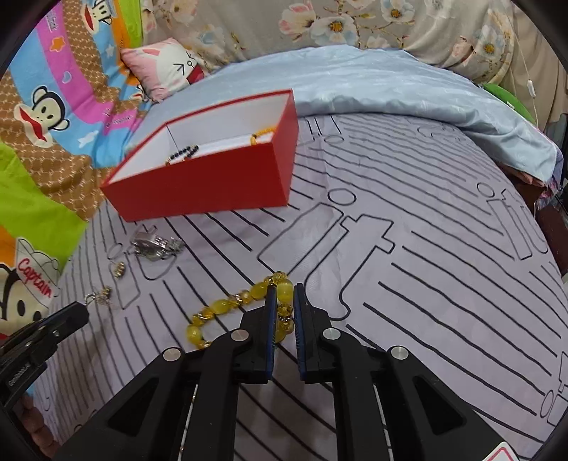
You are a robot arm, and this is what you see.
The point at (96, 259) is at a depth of 20.8 cm.
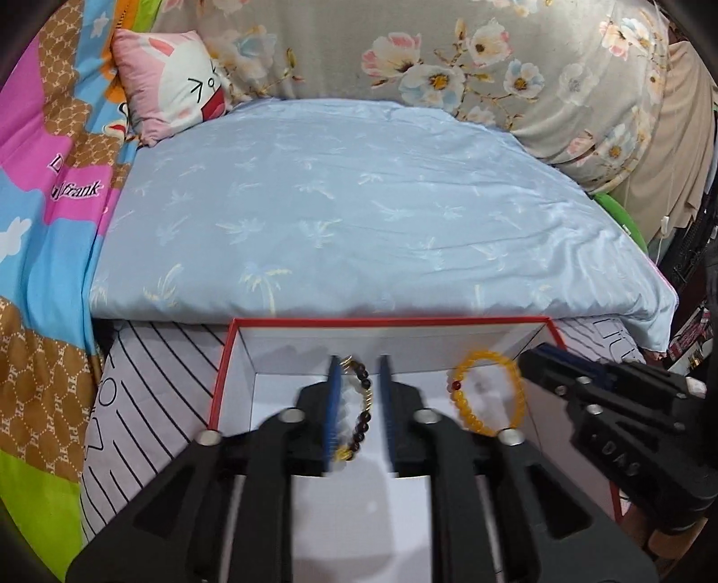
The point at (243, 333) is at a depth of 15.3 cm.
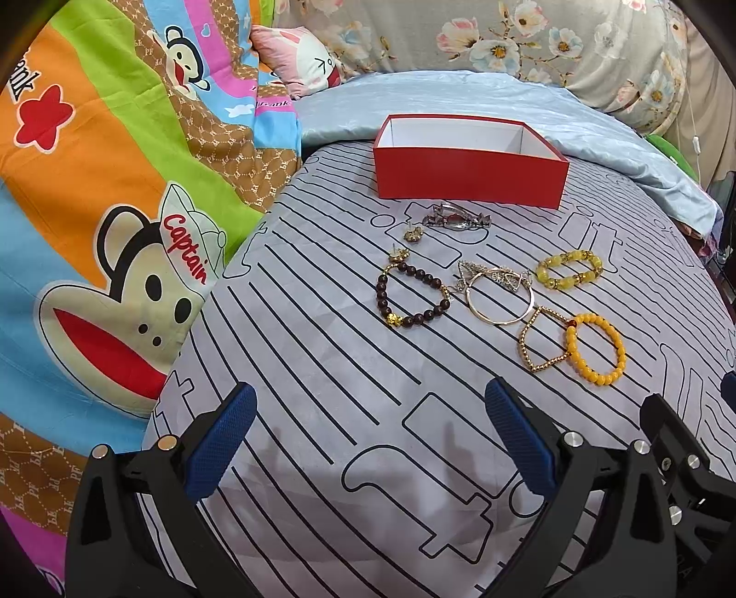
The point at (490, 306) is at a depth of 20.7 cm.
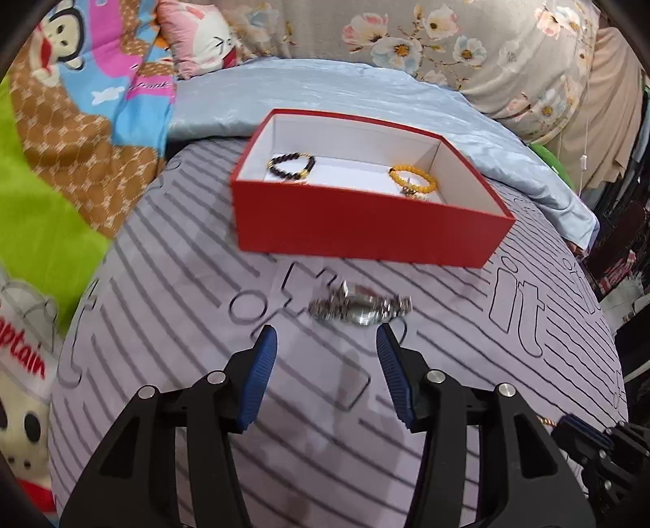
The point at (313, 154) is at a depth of 30.5 cm.
